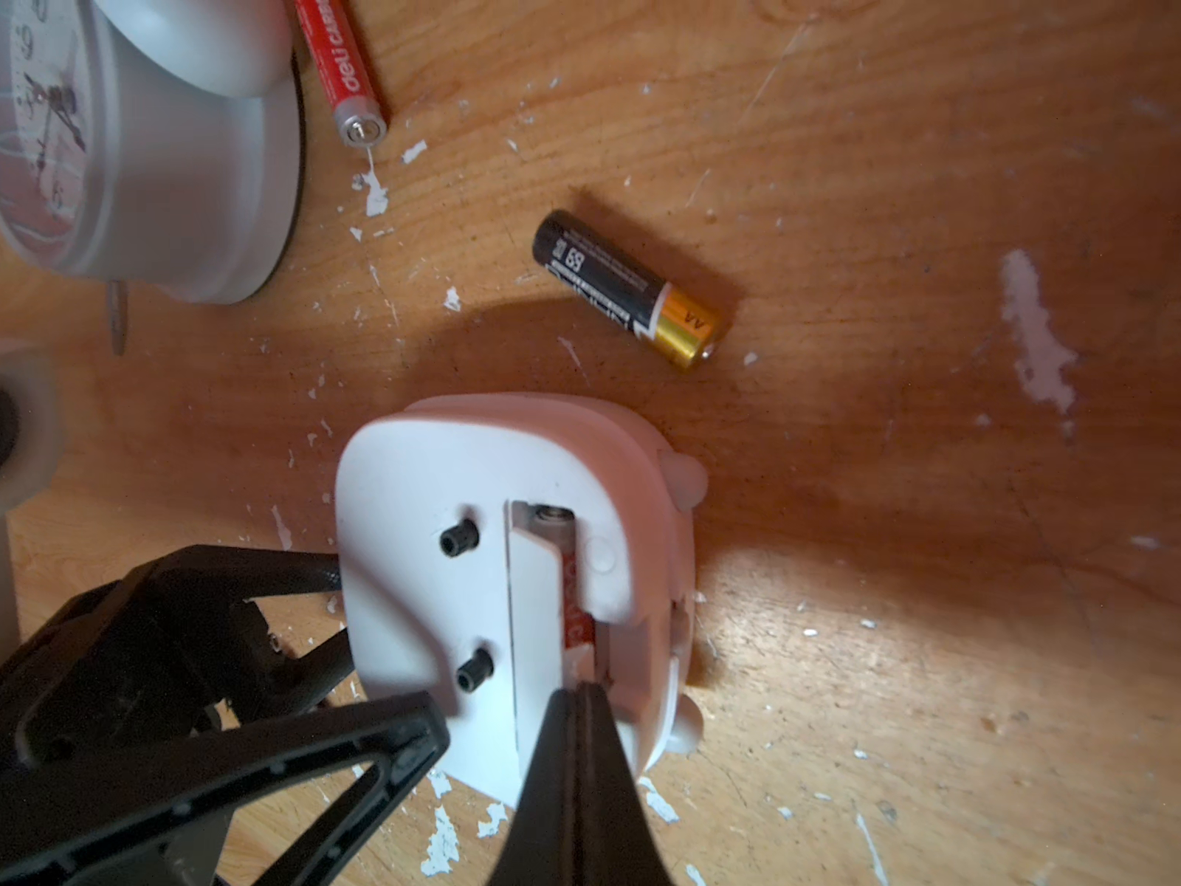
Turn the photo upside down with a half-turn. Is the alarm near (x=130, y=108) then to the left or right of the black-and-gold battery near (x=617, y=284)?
Right
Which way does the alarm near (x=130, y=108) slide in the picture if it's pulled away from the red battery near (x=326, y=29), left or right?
Left
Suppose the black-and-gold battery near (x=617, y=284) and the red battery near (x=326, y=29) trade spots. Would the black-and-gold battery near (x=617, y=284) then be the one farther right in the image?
No
